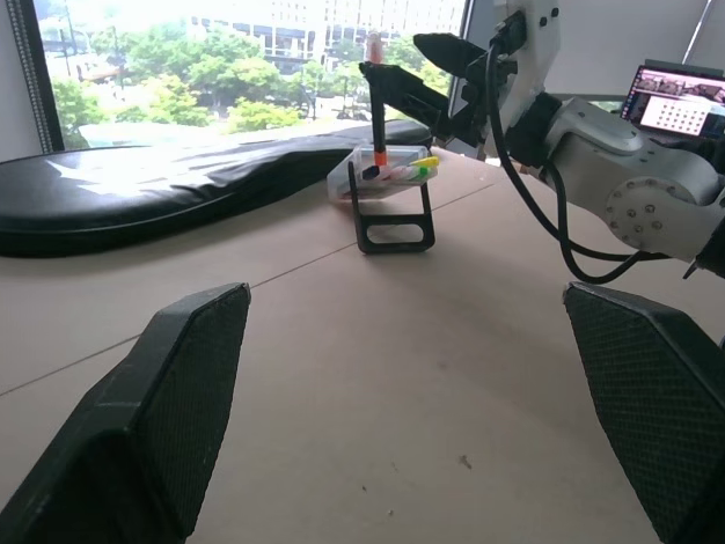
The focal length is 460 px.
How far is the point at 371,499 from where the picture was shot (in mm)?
213

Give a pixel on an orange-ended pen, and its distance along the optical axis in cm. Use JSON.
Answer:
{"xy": [376, 140], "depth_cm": 37.9}

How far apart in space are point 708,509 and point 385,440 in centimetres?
19.5

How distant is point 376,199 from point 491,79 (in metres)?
0.241

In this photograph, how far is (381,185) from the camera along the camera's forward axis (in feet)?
1.404

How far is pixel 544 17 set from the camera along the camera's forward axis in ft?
0.860

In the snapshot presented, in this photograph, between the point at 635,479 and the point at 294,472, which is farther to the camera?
the point at 294,472

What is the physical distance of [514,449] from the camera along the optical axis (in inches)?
9.81

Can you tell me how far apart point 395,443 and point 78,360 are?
7.57 inches

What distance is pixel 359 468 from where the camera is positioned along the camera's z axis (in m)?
0.227

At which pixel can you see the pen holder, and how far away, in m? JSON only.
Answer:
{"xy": [393, 175], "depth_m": 0.417}

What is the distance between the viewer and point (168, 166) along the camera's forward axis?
0.475 m

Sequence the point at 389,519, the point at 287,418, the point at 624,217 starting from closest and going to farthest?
the point at 389,519
the point at 287,418
the point at 624,217

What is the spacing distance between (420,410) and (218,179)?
30.9 centimetres

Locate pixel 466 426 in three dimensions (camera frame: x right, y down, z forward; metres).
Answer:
(0.059, 0.088, 0.260)

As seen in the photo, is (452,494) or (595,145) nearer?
(452,494)

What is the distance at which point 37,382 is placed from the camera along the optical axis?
252mm

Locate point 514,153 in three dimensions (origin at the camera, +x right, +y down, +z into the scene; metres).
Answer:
(0.105, -0.082, 0.315)

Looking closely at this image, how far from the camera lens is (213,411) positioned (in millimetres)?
80
